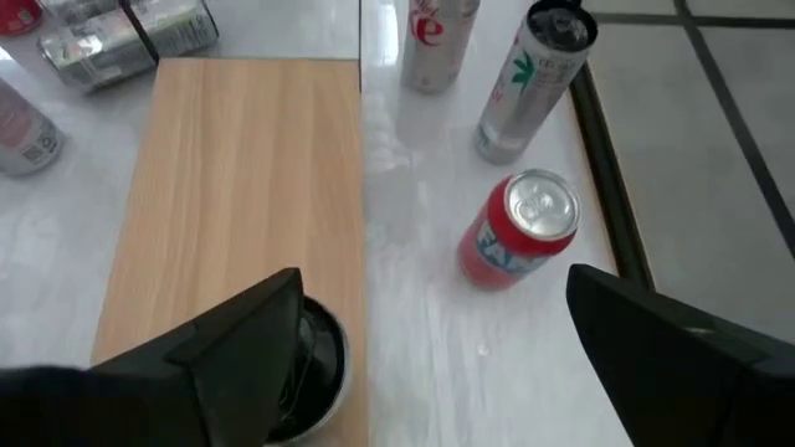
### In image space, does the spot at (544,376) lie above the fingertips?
no

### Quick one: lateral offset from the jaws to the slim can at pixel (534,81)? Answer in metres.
0.097 metres right

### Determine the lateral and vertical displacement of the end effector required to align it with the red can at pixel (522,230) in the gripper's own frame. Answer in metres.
0.071 metres right and 0.044 metres down

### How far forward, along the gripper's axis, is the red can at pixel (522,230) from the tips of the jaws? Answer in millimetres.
155 millimetres

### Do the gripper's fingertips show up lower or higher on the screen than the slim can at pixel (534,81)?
lower

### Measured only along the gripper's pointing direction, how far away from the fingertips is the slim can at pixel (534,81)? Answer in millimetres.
245 millimetres

